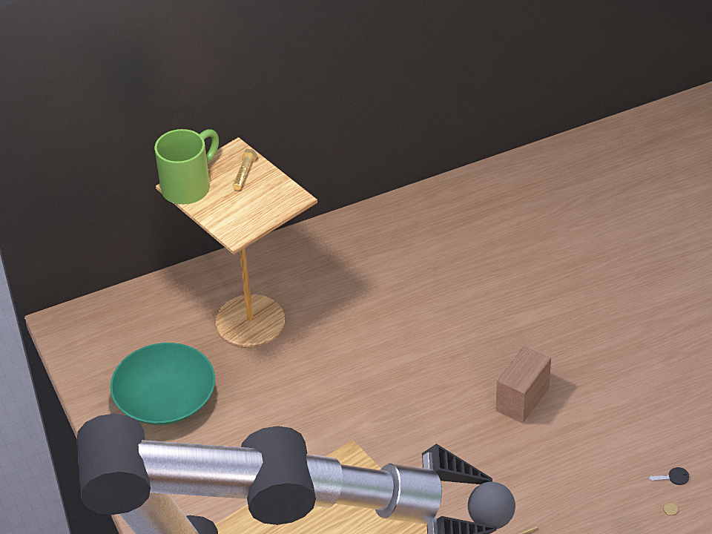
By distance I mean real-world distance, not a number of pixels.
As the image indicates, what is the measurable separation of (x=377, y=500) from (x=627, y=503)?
1.462ft

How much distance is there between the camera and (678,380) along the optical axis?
8.442 ft

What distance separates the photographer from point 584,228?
278.9 cm

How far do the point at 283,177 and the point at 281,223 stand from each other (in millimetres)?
86

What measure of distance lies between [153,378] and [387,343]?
0.342 meters

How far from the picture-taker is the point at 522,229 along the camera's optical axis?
9.160 feet

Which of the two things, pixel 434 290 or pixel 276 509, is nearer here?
pixel 276 509

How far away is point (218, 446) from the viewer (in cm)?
208.0

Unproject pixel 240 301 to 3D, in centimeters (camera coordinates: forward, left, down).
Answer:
(269.5, 17.1, 5.1)

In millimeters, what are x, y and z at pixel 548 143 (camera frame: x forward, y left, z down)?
(2926, -311, -199)

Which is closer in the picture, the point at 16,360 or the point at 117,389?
the point at 117,389

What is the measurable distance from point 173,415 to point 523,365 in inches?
19.54

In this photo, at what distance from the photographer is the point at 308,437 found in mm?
2522

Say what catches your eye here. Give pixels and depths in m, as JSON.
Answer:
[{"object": "block", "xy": [523, 384], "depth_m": 2.490}, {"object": "coin", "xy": [670, 509], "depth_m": 2.416}]

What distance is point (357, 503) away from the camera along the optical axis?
2.136 metres

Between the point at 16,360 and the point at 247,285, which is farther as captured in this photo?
the point at 16,360

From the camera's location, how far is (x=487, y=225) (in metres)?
2.801

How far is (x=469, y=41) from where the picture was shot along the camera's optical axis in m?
2.715
